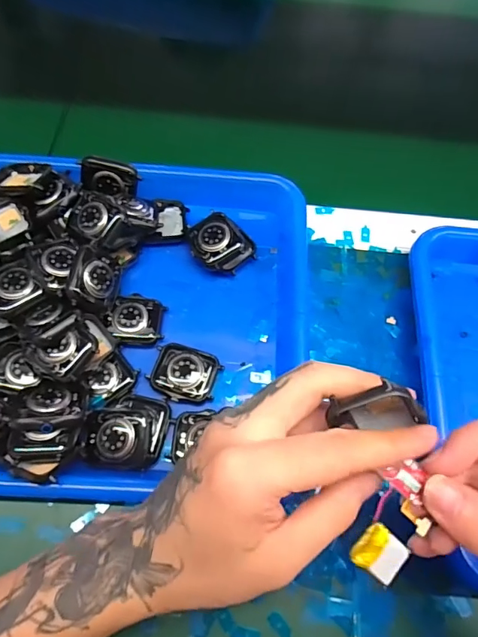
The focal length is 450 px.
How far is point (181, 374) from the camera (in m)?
0.311
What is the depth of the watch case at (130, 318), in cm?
32.8
